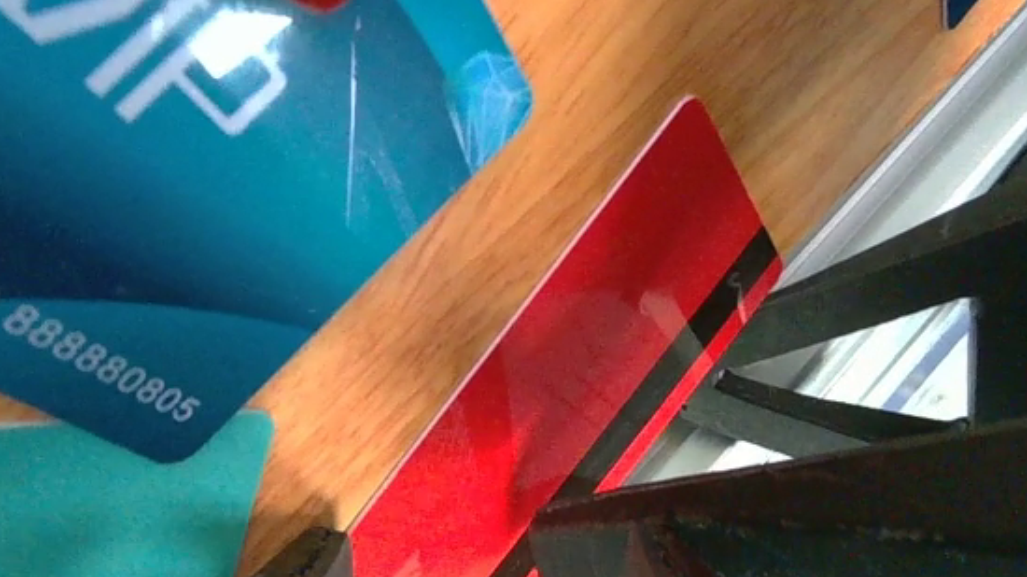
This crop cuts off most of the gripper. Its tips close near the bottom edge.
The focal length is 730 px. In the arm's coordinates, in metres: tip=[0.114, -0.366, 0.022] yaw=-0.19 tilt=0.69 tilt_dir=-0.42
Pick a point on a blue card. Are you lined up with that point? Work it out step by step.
Blue card: pixel (157, 163)
Going straight down, the gripper lands at: (427, 503)
Error right in the image ≈ -0.025 m
Error up in the image ≈ 0.059 m
Image right, in the arm's axes = (cos(yaw), sin(yaw)) = (cos(-0.19), sin(-0.19)) = (0.982, -0.189)
Image up, in the arm's axes = (-sin(yaw), cos(yaw)) = (0.189, 0.982)
Move = error right × image right + error up × image up = -0.025 × (0.982, -0.189) + 0.059 × (0.189, 0.982) = (-0.013, 0.063) m
Goal = tip + move = (0.114, -0.366) + (-0.013, 0.063) = (0.101, -0.303) m
Length of the move = √((-0.013)² + 0.063²) = 0.064 m
Lined up (within 0.02 m)? 0.064 ≥ 0.02, so no
